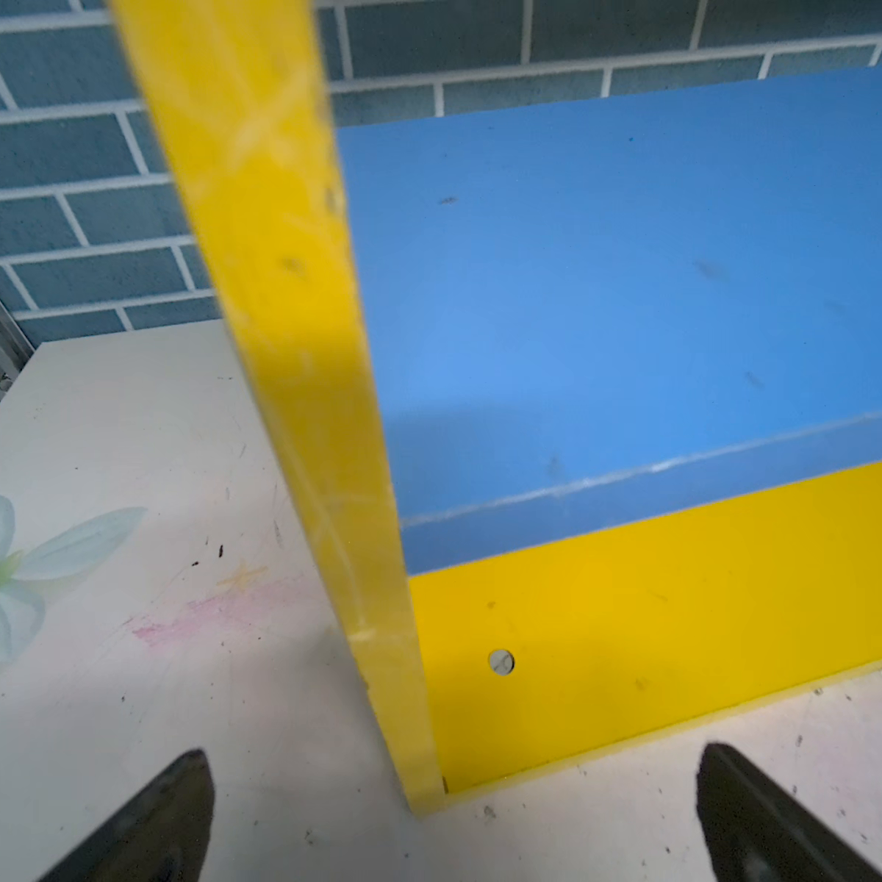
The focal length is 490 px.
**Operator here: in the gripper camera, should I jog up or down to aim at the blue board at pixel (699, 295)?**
up

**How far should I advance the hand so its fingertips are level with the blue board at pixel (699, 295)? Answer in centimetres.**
4.9

